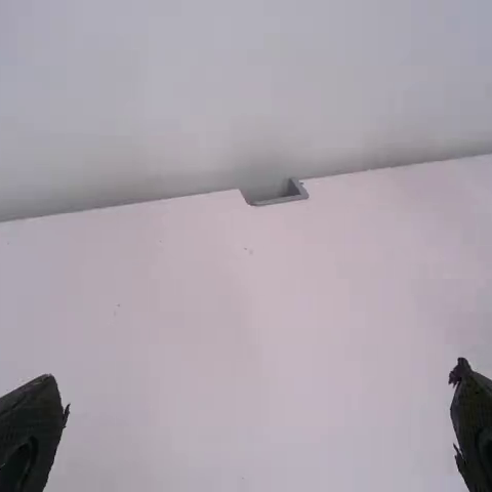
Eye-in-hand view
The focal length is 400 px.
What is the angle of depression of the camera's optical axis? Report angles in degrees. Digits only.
44

